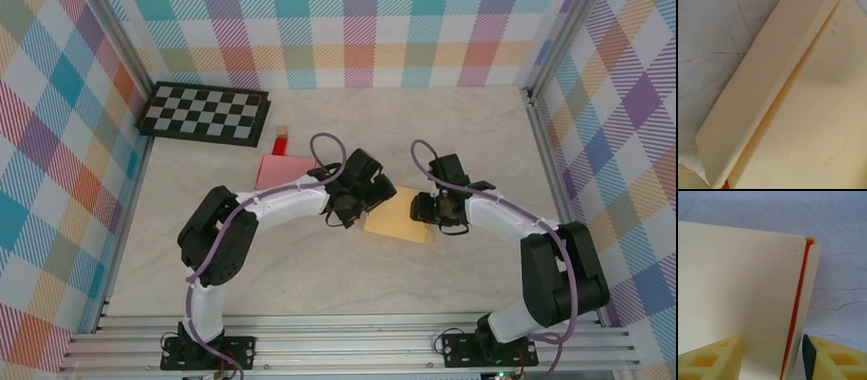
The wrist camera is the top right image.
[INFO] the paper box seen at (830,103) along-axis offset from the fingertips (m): 0.03
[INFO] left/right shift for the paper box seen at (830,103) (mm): right 25
